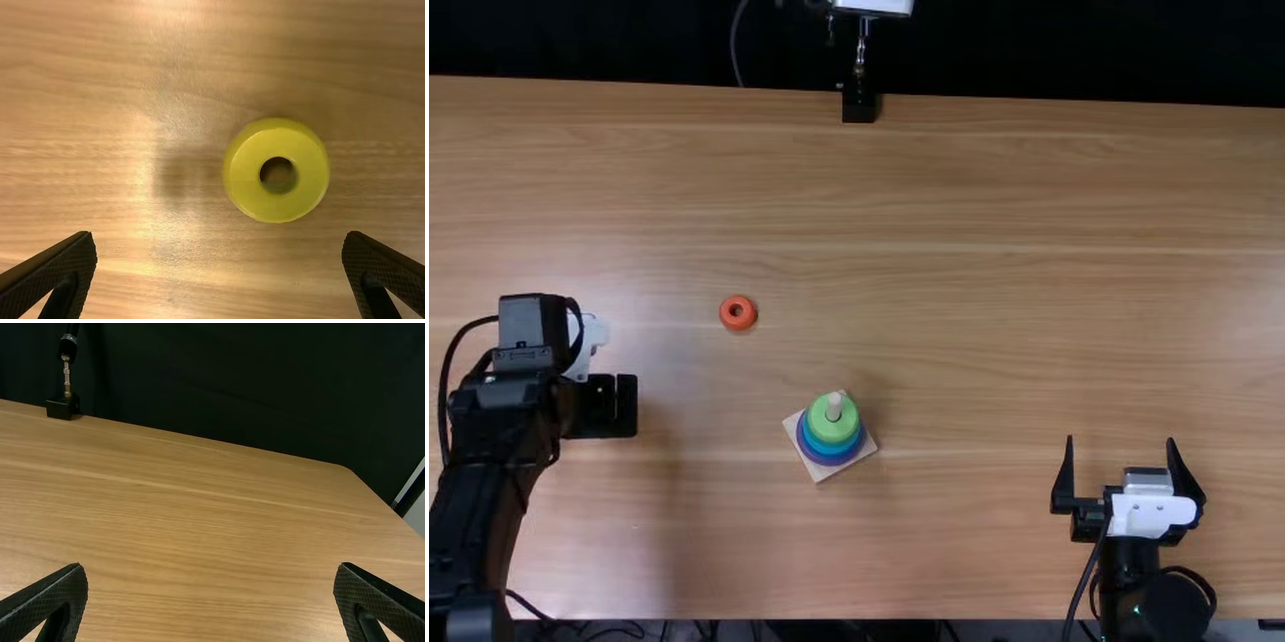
[request] Pixel (x=53, y=260) or pixel (x=40, y=184), farther from camera?
[reply] pixel (x=40, y=184)
[request] Camera distance of pixel (x=305, y=109) in centimetres? Digits only.
[reply] 12.4
[request] Tell me the distance from the viewpoint to the light brown wooden table @ (x=167, y=272). Answer in centimetres. Digits only.
[reply] 14.8
[request] Estimate depth: pixel (x=1, y=204). Answer in centimetres. Digits only.
[reply] 14.6
[request] At what distance from the camera does pixel (x=391, y=95) appear in centimetres? Digits only.
[reply] 12.0
[request] How far is the light brown wooden table @ (x=167, y=272) to pixel (x=75, y=154) in centimetres? Digits only.
[reply] 8.3
[request] If I'm looking through this camera, how far away is pixel (x=344, y=299) in centimetres? Digits only.
[reply] 14.4
[request] what is distance of pixel (x=75, y=154) to the camera
Answer in centimetres. Digits only.
[reply] 13.7
